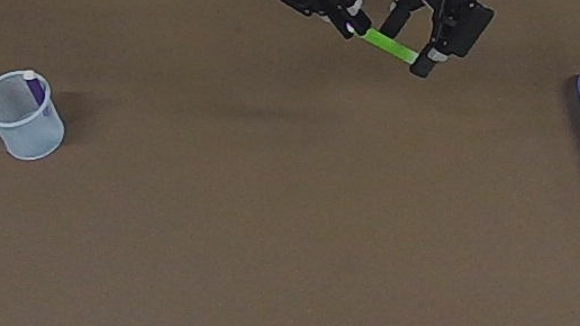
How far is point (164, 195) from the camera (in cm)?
95.1
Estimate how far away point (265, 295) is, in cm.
87.4
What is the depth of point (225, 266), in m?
0.90
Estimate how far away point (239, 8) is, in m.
1.15
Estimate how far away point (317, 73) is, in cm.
107.5
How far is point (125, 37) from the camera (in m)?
1.11
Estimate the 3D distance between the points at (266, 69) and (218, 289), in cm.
34.8
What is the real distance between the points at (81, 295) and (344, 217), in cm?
35.0
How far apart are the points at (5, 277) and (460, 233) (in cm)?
59.4
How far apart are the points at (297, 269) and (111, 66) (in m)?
0.44
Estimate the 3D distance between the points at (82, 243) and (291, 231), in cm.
27.5
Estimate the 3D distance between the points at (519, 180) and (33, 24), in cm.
79.8
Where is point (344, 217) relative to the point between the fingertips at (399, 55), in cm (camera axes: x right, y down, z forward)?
-5.9, 21.6, 15.6
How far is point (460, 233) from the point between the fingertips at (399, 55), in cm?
29.3
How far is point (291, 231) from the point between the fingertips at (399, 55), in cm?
30.0
